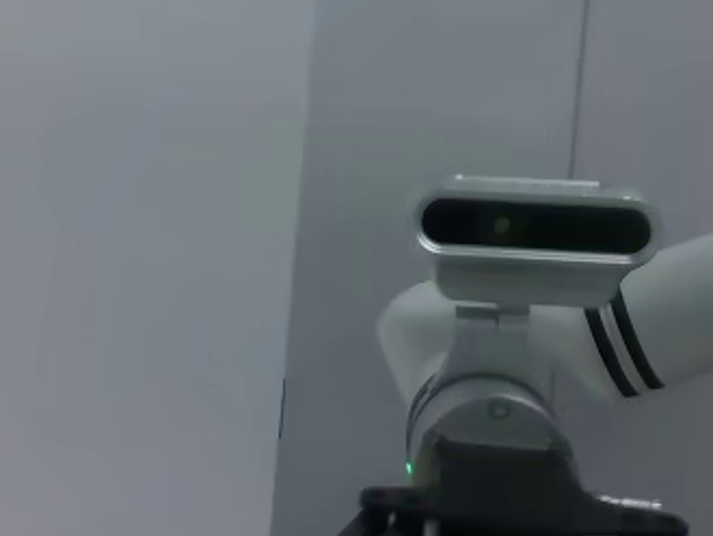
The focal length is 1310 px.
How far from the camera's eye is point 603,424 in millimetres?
1481

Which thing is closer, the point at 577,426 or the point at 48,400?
the point at 48,400

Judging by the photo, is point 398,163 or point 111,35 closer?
point 111,35

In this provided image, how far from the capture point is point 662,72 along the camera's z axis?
1.443 metres

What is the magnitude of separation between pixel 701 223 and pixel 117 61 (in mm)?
817

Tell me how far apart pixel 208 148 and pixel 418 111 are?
0.575 metres

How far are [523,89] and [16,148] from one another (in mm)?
710

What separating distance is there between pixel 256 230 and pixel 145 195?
0.077m

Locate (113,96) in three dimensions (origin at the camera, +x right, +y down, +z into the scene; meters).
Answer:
(-0.159, -0.113, 0.853)

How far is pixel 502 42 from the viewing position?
141.4 cm

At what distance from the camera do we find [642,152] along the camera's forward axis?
4.752 feet

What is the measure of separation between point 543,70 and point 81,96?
69.6 cm

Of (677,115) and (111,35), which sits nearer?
(111,35)

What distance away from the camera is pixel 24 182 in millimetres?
852

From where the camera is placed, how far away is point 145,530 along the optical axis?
0.885m

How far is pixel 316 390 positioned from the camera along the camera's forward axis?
4.659 ft

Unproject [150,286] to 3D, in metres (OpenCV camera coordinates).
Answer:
(-0.137, 0.012, 0.869)

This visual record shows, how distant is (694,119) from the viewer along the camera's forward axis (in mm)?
1453

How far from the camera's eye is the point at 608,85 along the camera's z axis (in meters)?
1.436

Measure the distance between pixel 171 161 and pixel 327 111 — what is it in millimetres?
546

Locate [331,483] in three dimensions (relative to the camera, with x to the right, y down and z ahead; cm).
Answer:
(-2.7, 23.2, 143.3)
